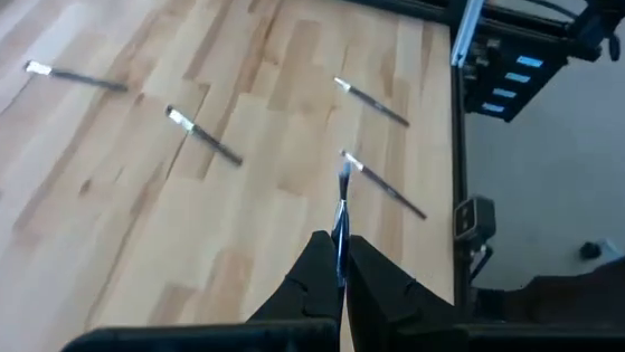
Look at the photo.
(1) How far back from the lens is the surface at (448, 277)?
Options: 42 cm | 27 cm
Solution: 42 cm
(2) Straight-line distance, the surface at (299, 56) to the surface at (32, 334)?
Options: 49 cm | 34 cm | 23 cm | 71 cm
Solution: 49 cm
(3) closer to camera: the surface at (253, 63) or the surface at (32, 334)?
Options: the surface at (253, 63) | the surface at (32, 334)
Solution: the surface at (32, 334)
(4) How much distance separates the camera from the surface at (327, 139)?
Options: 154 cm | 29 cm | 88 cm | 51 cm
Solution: 51 cm
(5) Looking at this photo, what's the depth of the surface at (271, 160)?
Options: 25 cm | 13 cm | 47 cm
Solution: 47 cm
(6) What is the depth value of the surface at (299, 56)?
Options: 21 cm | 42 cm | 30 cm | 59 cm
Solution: 59 cm
